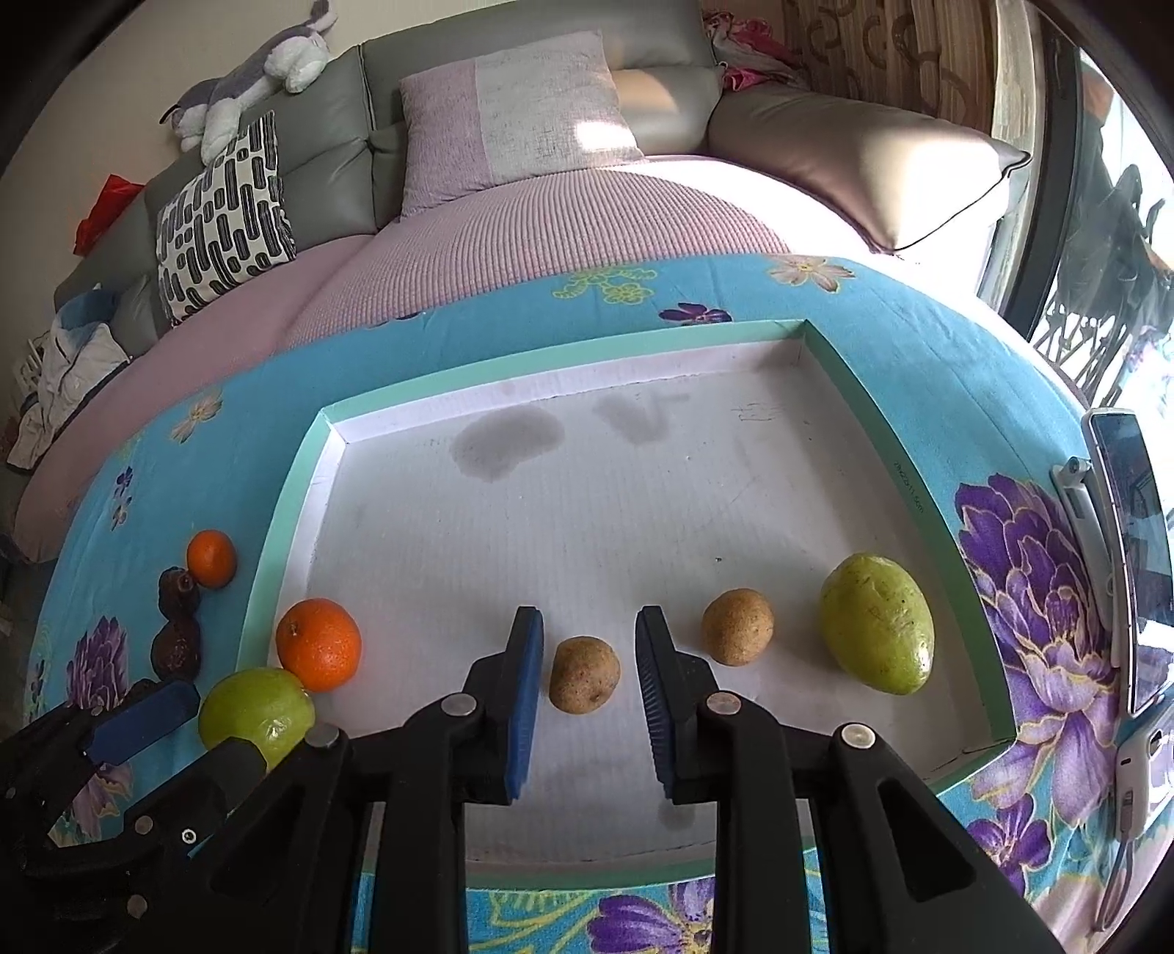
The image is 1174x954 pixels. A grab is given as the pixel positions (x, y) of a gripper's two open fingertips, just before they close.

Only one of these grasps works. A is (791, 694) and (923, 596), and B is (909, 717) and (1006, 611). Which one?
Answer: A

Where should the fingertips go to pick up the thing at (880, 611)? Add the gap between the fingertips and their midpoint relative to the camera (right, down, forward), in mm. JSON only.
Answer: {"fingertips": [[815, 561], [919, 717]], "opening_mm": 75, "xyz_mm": [104, 49, 136]}

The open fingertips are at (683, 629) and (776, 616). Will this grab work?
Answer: Yes

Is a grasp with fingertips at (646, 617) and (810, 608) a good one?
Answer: No

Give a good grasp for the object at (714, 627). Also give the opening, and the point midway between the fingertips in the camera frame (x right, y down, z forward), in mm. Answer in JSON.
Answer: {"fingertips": [[688, 582], [785, 688]], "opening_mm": 55, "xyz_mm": [54, 47, 151]}

